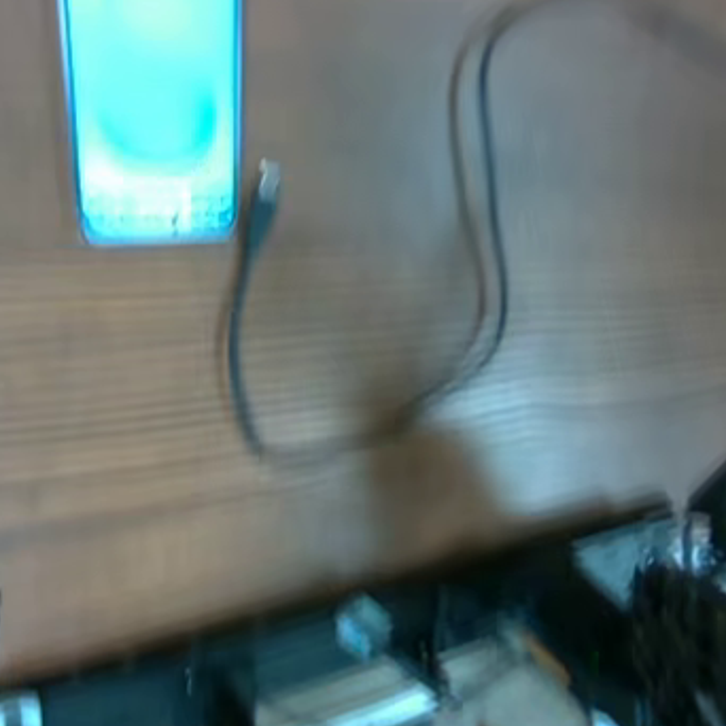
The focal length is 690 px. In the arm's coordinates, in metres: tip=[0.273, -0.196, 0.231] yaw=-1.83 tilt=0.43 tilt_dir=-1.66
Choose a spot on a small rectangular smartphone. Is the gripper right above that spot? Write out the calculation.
Small rectangular smartphone: at (149, 24)
Going straight down, the gripper lands at: (97, 238)
Offset right in the picture ≈ 0.030 m
Offset up in the picture ≈ 0.087 m
Picture right, in the arm's axes = (cos(yaw), sin(yaw)) = (cos(-1.83), sin(-1.83)) = (-0.256, -0.967)
Picture up, in the arm's axes = (-sin(yaw), cos(yaw)) = (0.967, -0.256)
Move = offset right × picture right + offset up × picture up = 0.030 × (-0.256, -0.967) + 0.087 × (0.967, -0.256) = (0.076, -0.051) m
New position = tip + move = (0.273, -0.196) + (0.076, -0.051) = (0.349, -0.247) m
Distance to move = √(0.076² + (-0.051)²) = 0.092 m
Lined up (within 0.02 m)? 0.092 ≥ 0.02, so no
